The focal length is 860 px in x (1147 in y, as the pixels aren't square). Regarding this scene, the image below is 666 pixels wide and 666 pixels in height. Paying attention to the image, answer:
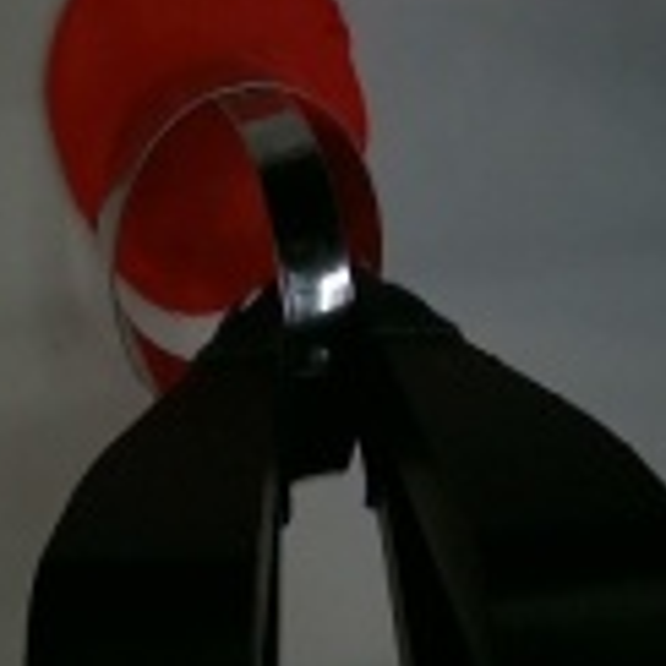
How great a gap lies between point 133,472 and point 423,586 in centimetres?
4.5

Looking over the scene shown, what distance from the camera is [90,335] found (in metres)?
0.216

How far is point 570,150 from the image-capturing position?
23.1 centimetres

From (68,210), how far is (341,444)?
0.115m

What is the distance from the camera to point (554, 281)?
0.239m

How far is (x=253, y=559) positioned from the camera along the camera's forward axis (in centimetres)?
7.5

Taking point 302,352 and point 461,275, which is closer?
point 302,352

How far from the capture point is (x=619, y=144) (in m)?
0.234

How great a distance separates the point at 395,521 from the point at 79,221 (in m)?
0.120

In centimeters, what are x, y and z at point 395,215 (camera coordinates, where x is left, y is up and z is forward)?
(-1.6, 2.3, 22.5)

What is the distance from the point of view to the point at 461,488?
3.33 inches

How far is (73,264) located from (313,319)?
0.373ft

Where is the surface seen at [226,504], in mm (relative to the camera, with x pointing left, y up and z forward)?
(10, -12, 82)

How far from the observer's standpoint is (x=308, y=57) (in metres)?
0.207

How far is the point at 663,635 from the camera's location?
0.245ft

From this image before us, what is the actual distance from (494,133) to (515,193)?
0.014 meters

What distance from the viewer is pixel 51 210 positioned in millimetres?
206

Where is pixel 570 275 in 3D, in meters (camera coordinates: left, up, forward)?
(-0.065, 0.012, 0.240)

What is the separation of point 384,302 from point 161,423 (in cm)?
4.3
